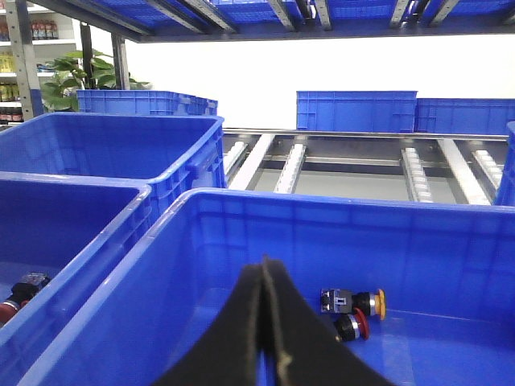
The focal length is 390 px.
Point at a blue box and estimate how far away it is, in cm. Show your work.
Pixel: (364, 112)
Edges: (297, 111), (414, 111)
Span in pixels = 414 − 297 = 117 px
Real span ≈ 36.7 cm
Distance = focal length × real span ÷ span in pixels = 390 × 36.7 ÷ 117 = 122.3 cm
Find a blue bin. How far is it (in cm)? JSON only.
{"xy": [440, 259], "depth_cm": 45.7}
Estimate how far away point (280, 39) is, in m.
1.716
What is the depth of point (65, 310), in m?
0.352
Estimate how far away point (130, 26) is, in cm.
184.9
